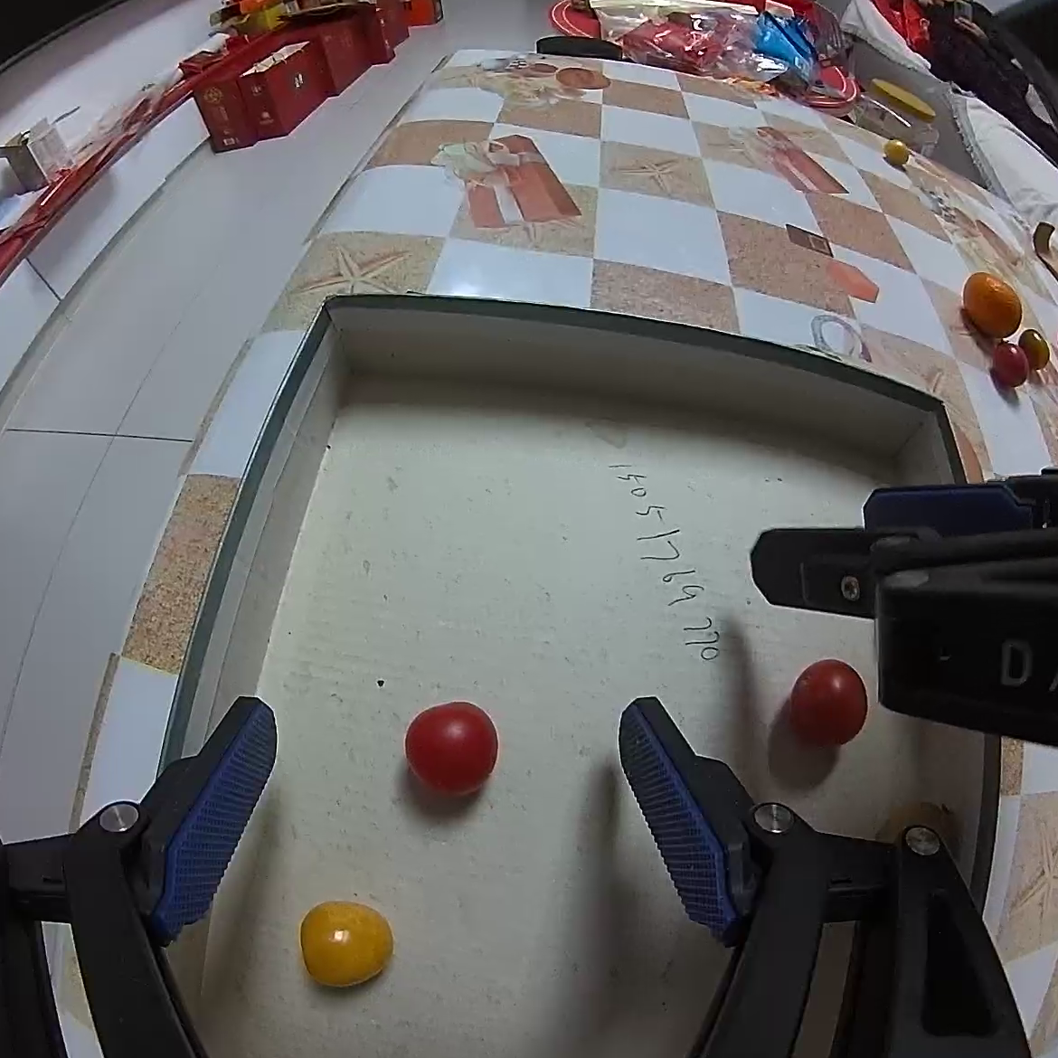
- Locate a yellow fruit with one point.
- (344, 943)
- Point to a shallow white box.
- (623, 346)
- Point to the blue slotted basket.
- can't see any blue slotted basket
